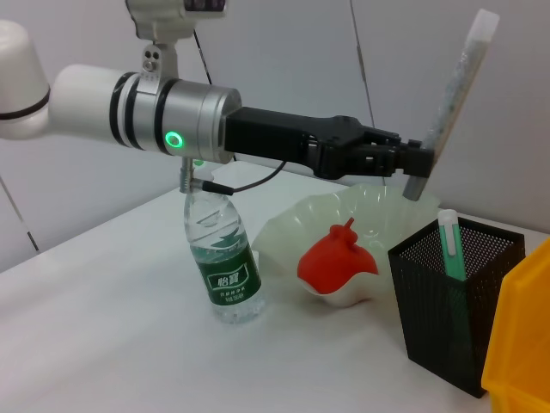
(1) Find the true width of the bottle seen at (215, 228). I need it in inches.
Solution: It measures about 2.2 inches.
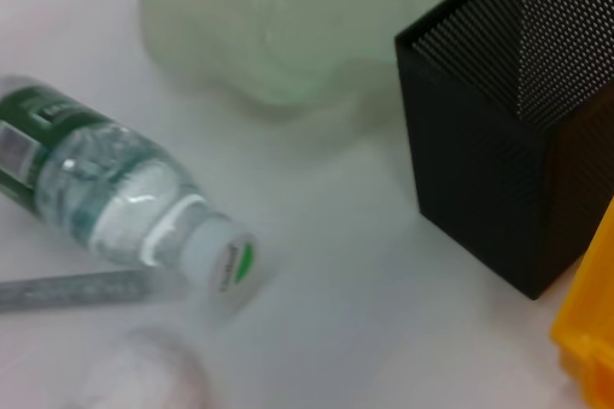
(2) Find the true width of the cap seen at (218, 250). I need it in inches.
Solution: It measures about 1.2 inches.
